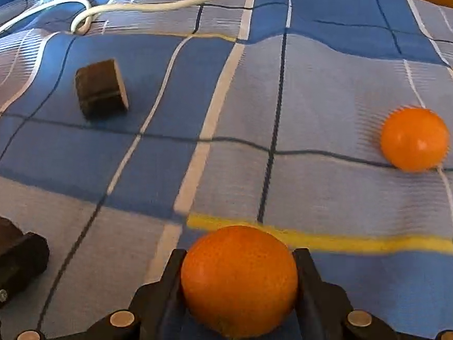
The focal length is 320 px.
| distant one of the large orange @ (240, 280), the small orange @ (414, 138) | the small orange |
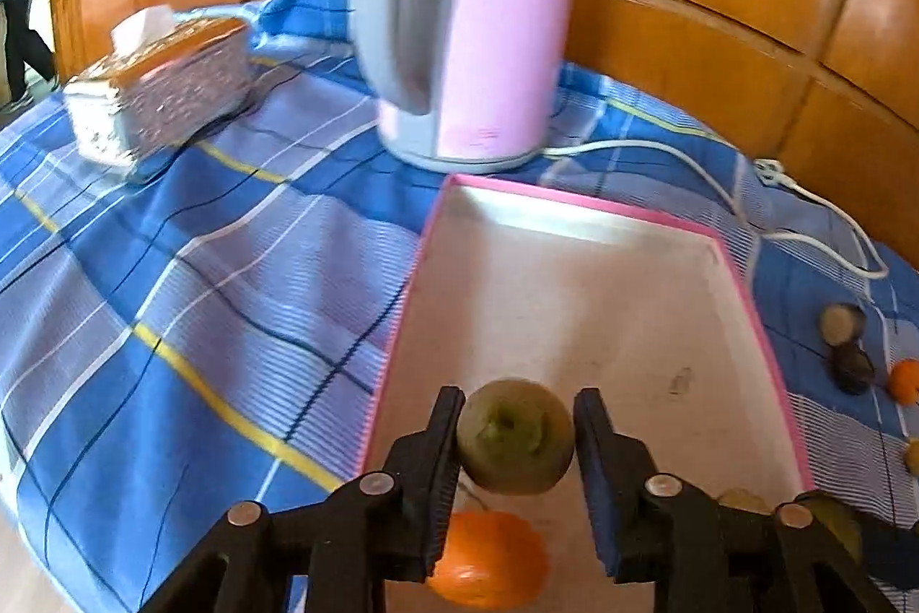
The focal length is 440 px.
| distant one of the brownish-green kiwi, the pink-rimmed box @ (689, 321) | the pink-rimmed box |
